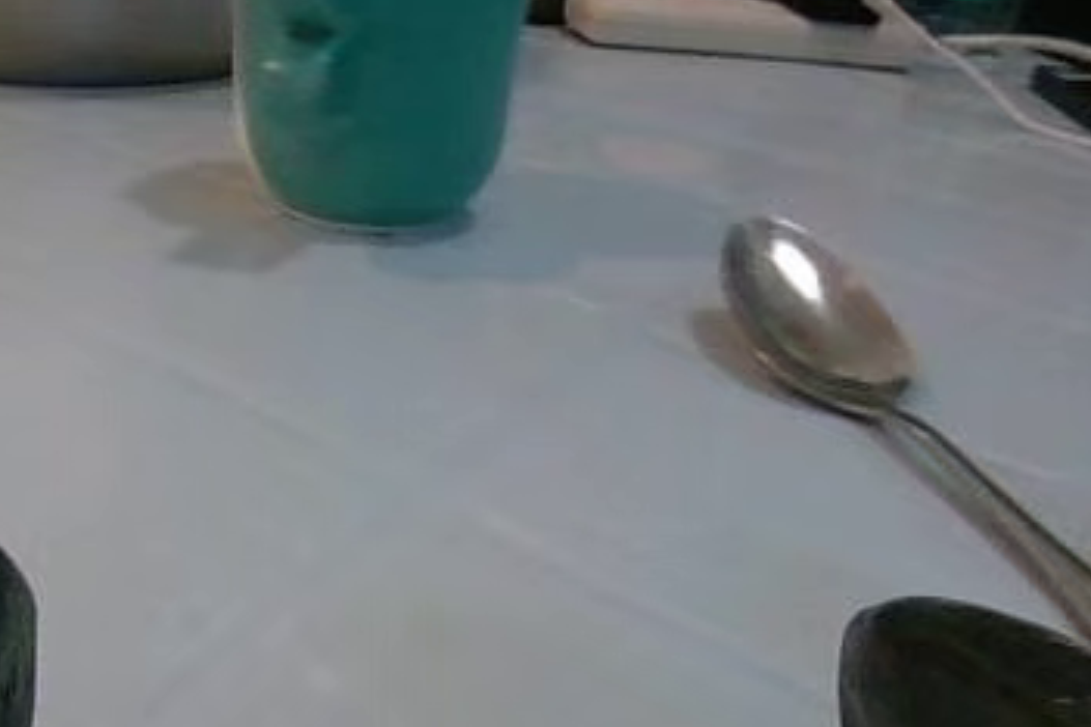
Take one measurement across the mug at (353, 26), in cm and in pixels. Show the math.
Actual size: about 7.4 cm
Endpoints: (235, 5), (514, 56)
Size in the image = sqrt((514 - 235)^2 + (56 - 5)^2) = 284 px
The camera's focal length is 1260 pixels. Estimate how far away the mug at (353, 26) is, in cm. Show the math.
Distance from the camera = focal length * actual size / size in the image = 1260 * 7.4 / 284 = 32.8 cm
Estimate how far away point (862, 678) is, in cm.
9.7
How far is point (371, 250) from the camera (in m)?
0.34
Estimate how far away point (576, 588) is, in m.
0.21
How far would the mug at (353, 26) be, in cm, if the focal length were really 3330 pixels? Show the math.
Distance from the camera = focal length * actual size / size in the image = 3330 * 7.4 / 284 = 86.8 cm
